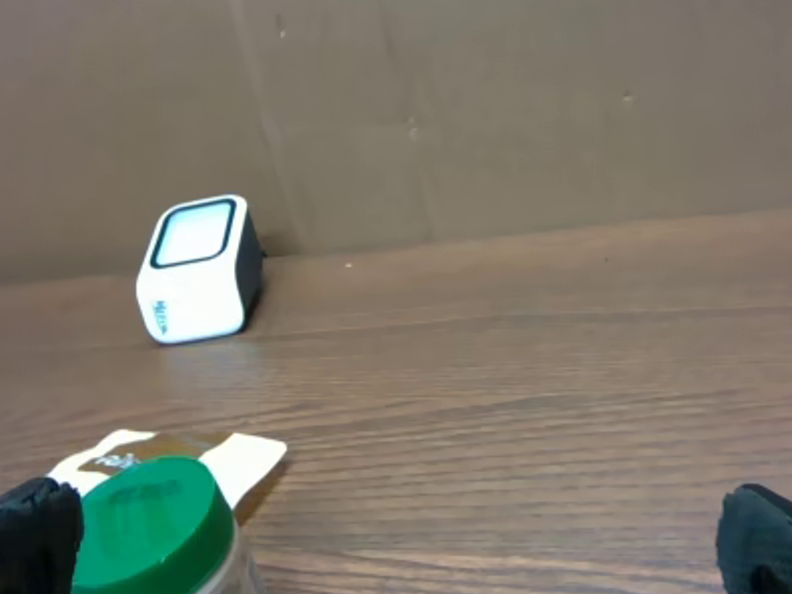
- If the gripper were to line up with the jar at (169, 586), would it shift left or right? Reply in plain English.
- To center on the jar at (169, 586), the arm must translate left.
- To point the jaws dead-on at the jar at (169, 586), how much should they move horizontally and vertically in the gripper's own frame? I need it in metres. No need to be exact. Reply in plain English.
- In the end effector's frame, pointing the fingers straight at the jar at (169, 586) calls for a shift of 0.09 metres to the left and 0.13 metres down.
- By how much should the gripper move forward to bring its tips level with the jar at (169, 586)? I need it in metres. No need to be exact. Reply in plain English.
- Moving straight along its axis, the tool tip reaches the level of the jar at (169, 586) after 0.10 metres.
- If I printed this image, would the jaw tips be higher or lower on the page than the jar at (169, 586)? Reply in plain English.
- In the image, the jaw tips appear higher than the jar at (169, 586).
